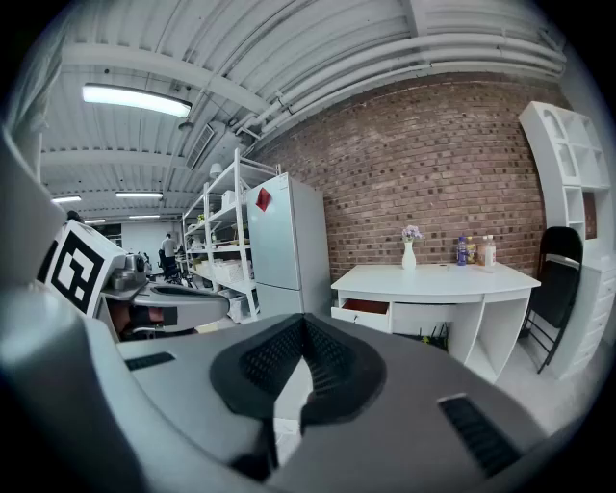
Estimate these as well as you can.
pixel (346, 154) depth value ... 52.3 inches
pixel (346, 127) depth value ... 50.4 inches
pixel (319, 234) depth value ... 52.1 inches
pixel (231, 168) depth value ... 53.6 inches
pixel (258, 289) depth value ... 51.0 inches
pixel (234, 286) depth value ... 57.1 inches
